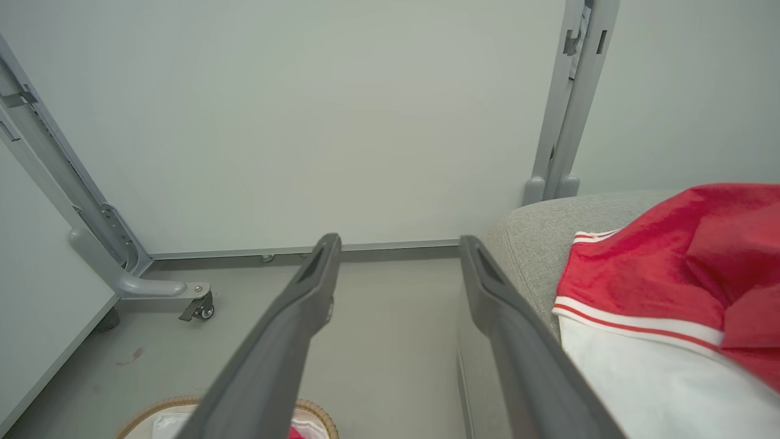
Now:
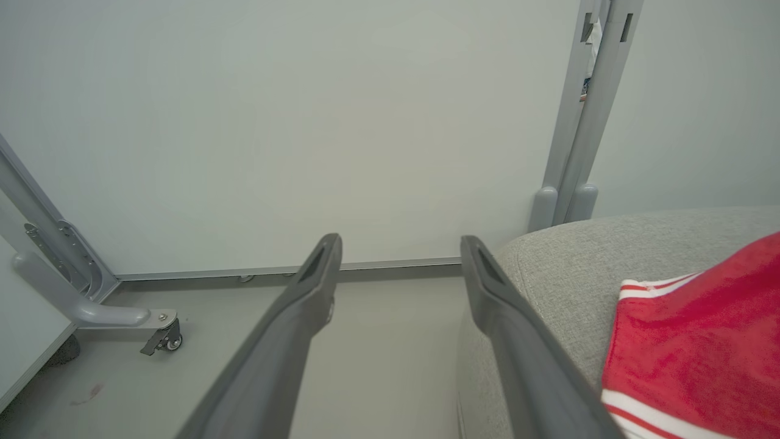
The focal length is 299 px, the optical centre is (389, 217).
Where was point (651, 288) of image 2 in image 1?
[595, 236]
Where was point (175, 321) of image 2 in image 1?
[209, 292]
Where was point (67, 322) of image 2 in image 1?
[111, 293]
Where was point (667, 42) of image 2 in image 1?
[636, 54]
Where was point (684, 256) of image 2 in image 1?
[625, 219]
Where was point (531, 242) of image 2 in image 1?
[516, 213]
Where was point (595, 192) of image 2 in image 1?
[577, 182]
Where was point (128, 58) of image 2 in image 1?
[180, 61]
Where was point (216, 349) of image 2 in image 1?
[245, 317]
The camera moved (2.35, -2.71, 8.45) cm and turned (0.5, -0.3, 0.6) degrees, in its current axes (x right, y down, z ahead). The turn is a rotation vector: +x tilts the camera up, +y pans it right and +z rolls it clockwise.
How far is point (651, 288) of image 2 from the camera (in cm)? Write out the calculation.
Same point in image 1: (595, 236)
Lens distortion: too large to triangulate
Estimated depth ≈ 18.5 cm
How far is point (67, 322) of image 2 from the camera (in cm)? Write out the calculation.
Same point in image 1: (111, 293)
Lens distortion: too large to triangulate
Estimated depth ≈ 55.0 cm
